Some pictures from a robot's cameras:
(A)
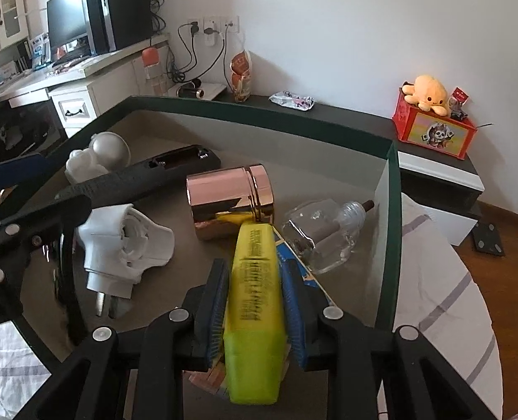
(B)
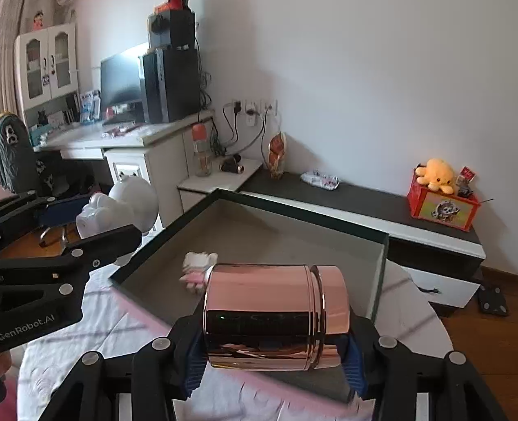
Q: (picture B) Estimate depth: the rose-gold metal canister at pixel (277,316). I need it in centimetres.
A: 8.2
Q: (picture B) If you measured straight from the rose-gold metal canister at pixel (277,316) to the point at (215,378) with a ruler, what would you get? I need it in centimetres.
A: 18.6
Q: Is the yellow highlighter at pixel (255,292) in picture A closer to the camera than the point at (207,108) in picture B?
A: Yes
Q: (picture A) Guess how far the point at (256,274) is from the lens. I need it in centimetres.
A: 10.4
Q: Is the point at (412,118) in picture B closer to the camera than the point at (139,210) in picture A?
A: No
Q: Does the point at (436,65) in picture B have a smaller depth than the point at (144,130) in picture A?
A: No
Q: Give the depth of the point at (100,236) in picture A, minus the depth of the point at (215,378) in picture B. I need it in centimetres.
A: -8.3
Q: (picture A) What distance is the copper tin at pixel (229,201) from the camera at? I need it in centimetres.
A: 15.5
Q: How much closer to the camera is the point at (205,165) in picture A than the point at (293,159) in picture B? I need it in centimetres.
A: 109.6
